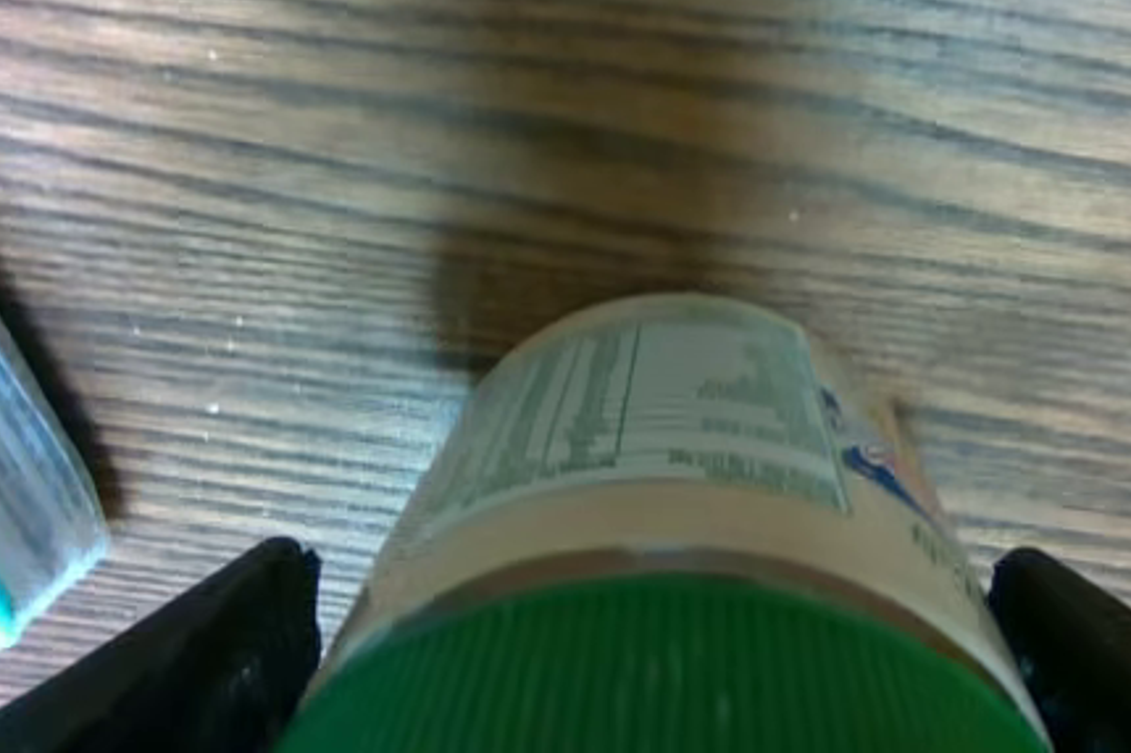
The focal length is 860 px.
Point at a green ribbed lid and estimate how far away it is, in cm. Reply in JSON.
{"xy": [640, 662], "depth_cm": 6.0}
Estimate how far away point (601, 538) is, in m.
0.070
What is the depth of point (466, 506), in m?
0.079
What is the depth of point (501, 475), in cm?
8.2
